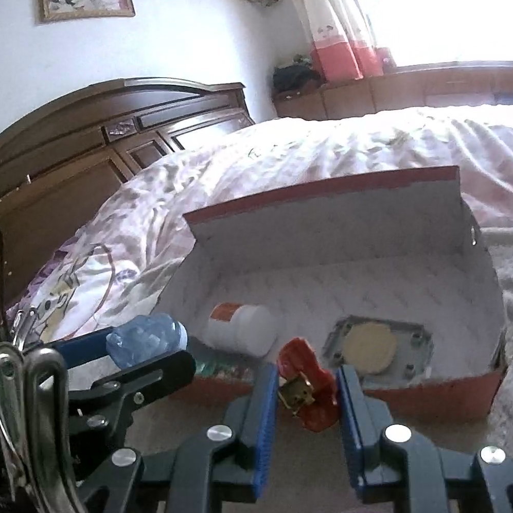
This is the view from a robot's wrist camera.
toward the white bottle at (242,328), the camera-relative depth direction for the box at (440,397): farther
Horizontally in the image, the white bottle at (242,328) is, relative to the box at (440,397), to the left.
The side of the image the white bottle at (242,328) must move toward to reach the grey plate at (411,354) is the right.
